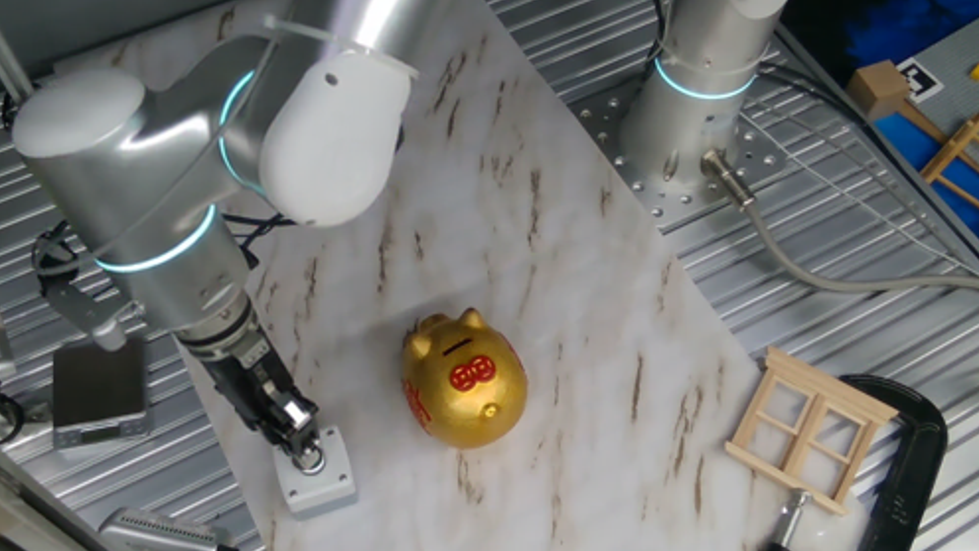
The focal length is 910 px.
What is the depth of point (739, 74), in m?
1.047
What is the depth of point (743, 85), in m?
1.075
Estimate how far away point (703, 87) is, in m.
1.063
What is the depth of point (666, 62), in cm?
107.4
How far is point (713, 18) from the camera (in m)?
0.977
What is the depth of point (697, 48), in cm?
101.9
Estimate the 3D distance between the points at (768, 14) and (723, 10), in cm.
5.3
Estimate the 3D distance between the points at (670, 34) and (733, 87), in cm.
10.0
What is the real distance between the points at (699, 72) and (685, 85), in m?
0.030
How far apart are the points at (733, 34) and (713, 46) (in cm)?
2.6
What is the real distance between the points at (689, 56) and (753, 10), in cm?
9.5
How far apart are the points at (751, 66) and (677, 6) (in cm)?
11.3
